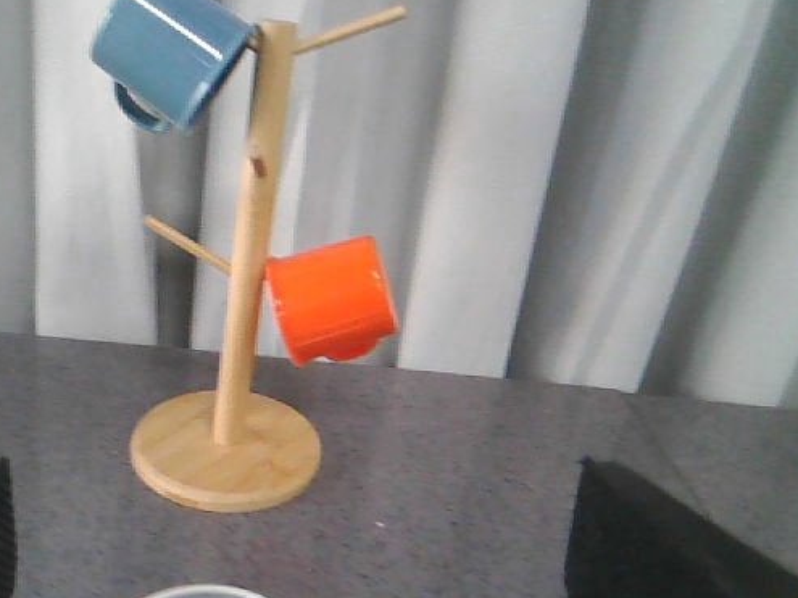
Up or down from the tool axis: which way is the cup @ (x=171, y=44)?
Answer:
Up
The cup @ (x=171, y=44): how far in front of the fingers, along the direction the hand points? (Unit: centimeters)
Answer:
Around 34.5cm
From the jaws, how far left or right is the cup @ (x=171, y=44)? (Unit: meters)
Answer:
Left by 0.069m
